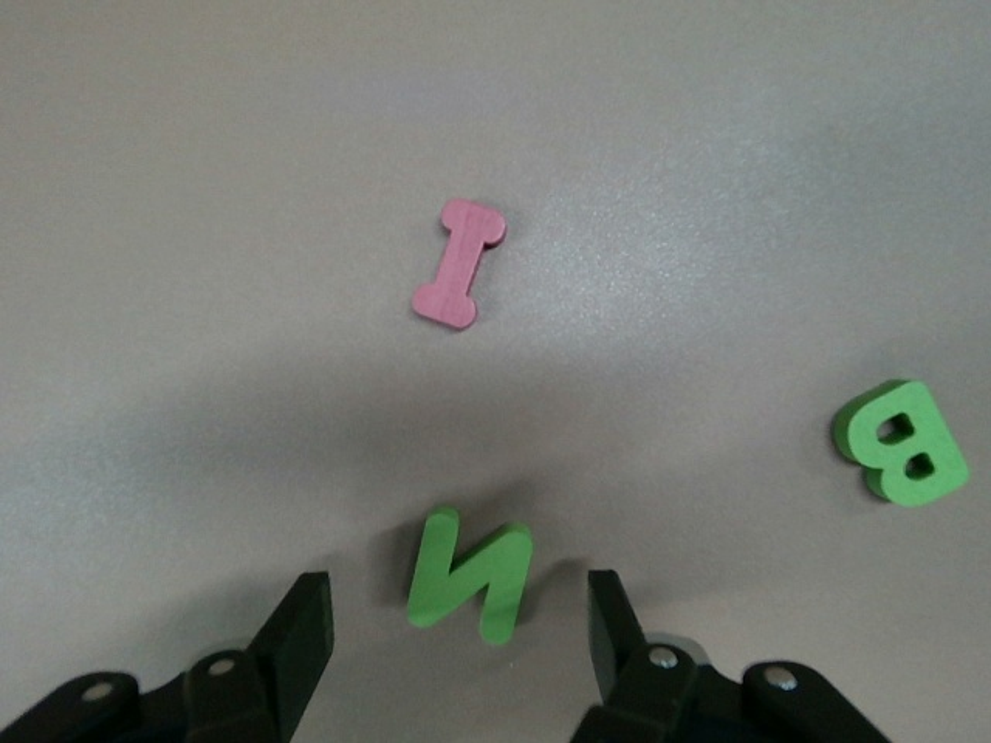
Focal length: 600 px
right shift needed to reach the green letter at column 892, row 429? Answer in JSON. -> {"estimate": true}
